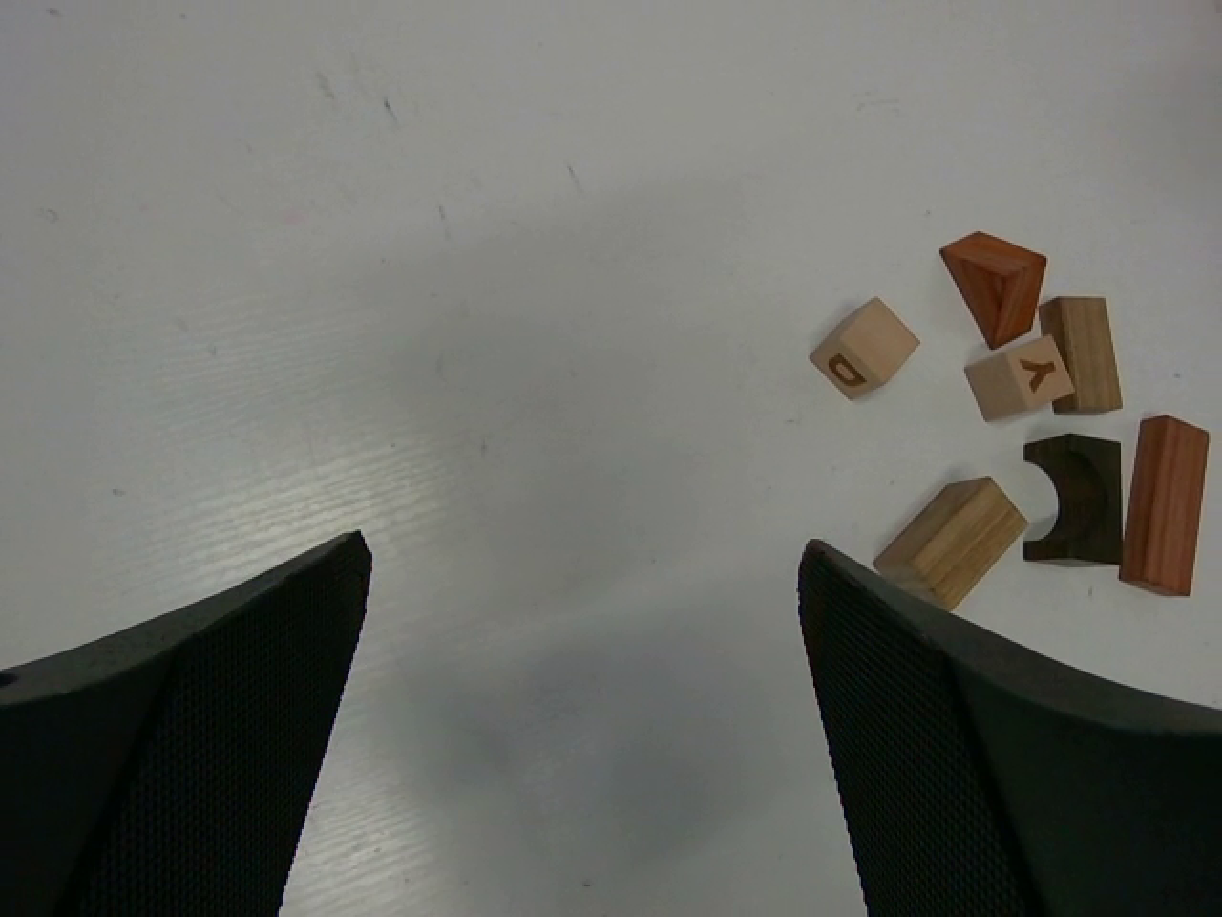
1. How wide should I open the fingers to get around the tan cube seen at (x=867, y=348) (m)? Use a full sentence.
The physical width of the tan cube seen at (x=867, y=348) comes out to 0.040 m.
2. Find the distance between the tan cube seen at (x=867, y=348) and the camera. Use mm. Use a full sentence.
The range from the camera to the tan cube seen at (x=867, y=348) is 332 mm.
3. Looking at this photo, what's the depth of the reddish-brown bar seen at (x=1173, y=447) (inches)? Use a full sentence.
The distance from the camera to the reddish-brown bar seen at (x=1173, y=447) is 15.0 in.
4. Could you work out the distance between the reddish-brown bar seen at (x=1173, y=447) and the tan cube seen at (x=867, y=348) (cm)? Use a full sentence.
The straight-line distance between the reddish-brown bar seen at (x=1173, y=447) and the tan cube seen at (x=867, y=348) is 18.8 cm.
